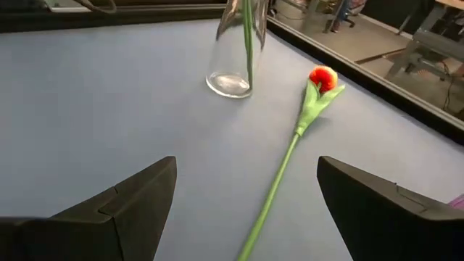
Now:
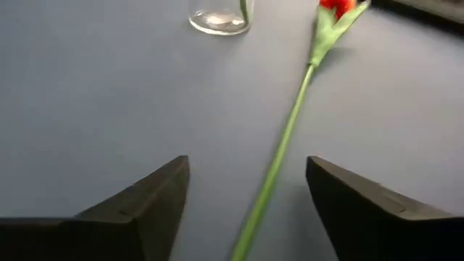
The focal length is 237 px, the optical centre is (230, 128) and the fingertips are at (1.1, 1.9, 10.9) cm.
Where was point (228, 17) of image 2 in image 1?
[236, 82]
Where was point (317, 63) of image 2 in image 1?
[302, 132]
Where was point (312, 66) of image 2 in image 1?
[297, 135]
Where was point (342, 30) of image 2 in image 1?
[323, 106]
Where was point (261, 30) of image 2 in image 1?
[260, 95]
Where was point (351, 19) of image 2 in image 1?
[331, 98]
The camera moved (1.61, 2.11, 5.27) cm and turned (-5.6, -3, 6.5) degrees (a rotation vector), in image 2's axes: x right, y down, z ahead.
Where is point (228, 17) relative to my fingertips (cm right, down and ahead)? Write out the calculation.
Match in image 1: (236, 82)
Lens distortion: small
With the camera's turn undone = (236, 82) rotated by (5.6, 3, -6.5) degrees = (242, 56)
Shift in y = 56 - 17 = 39 px
Pixels from centre = 56 - 128 = -72 px
Depth = (focal length × move down - pixels from centre × move ahead) / shift = (237 × 2.11 - (-72) × 5.27) / 39 = (500.07 - (-379.44)) / 39 = 879.51 / 39 = 22.6 cm
Right of the camera = (x - centre x) × depth / focal length = (228 - 230) × 22.6 / 237 = -0.2 cm
Down from the camera = (y - centre y) × depth / focal length = (17 - 128) × 22.6 / 237 = -10.6 cm
Offset = (right, down, depth) - fingertips = (-0.2, -10.6, 22.6) - (1.1, 1.9, 10.9) = (-1.3, -12.5, 11.7) cm
Would the fingertips close on that exact spot? no
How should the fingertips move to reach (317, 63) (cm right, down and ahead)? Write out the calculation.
Match in image 1: (302, 132)
Lens distortion: small
With the camera's turn undone = (302, 132) rotated by (5.6, 3, -6.5) degrees = (315, 100)
Shift in y = 100 - 63 = 37 px
Pixels from centre = 100 - 128 = -28 px
Depth = (focal length × move down - pixels from centre × move ahead) / shift = (237 × 2.11 - (-28) × 5.27) / 37 = (500.07 - (-147.56)) / 37 = 647.63 / 37 = 17.5 cm
Right of the camera = (x - centre x) × depth / focal length = (317 - 230) × 17.5 / 237 = 6.4 cm
Down from the camera = (y - centre y) × depth / focal length = (63 - 128) × 17.5 / 237 = -4.8 cm
Offset = (right, down, depth) - fingertips = (6.4, -4.8, 17.5) - (1.1, 1.9, 10.9) = (5.3, -6.7, 6.6) cm
Would the fingertips close on that exact spot? no
